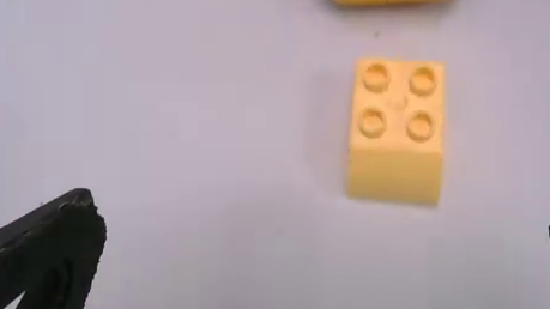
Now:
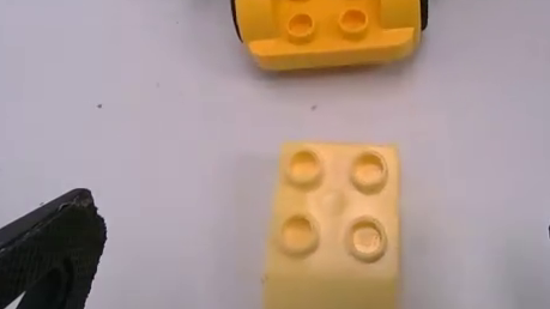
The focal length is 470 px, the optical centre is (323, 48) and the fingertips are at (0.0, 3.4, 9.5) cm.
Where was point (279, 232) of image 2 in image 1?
[358, 119]
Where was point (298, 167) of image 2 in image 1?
[371, 75]
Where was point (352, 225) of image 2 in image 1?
[411, 117]
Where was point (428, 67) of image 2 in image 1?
[467, 4]
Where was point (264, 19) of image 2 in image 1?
out of view
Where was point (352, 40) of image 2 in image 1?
out of view
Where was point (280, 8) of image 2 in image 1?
out of view
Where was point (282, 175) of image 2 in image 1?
[359, 80]
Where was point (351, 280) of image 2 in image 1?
[410, 153]
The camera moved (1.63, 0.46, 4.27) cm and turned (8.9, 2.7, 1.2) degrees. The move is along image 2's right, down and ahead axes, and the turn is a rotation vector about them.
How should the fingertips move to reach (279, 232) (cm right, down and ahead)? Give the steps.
Match in image 1: (358, 119)
Lens distortion: small
Without the rotation = (358, 119) rotated by (-8.9, -2.7, -1.2) degrees = (339, 195)
Parallax in x = 339 - 279 = 60 px
Pixels from centre = 339 - 323 = 16 px
Depth = (focal length × move right - pixels from centre × move ahead) / parallax = (470 × 1.63 - 16 × 4.27) / 60 = (766.1 - 68.32) / 60 = 697.78 / 60 = 11.6 cm
Right of the camera = (x - centre x) × depth / focal length = (279 - 323) × 11.6 / 470 = -1.1 cm
Down from the camera = (y - centre y) × depth / focal length = (232 - 48) × 11.6 / 470 = 4.5 cm
Offset = (right, down, depth) - fingertips = (-1.1, 4.5, 11.6) - (0.0, 3.4, 9.5) = (-1.1, 1.1, 2.1) cm
Between the fingers? no
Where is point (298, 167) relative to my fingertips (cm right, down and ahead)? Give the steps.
Match in image 1: (371, 75)
Lens distortion: small
Without the rotation = (371, 75) rotated by (-8.9, -2.7, -1.2) degrees = (351, 148)
Parallax in x = 351 - 298 = 53 px
Pixels from centre = 351 - 323 = 28 px
Depth = (focal length × move right - pixels from centre × move ahead) / parallax = (470 × 1.63 - 28 × 4.27) / 53 = (766.1 - 119.56) / 53 = 646.54 / 53 = 12.2 cm
Right of the camera = (x - centre x) × depth / focal length = (298 - 323) × 12.2 / 470 = -0.6 cm
Down from the camera = (y - centre y) × depth / focal length = (167 - 48) × 12.2 / 470 = 3.1 cm
Offset = (right, down, depth) - fingertips = (-0.6, 3.1, 12.2) - (0.0, 3.4, 9.5) = (-0.6, -0.3, 2.7) cm
Between the fingers? no
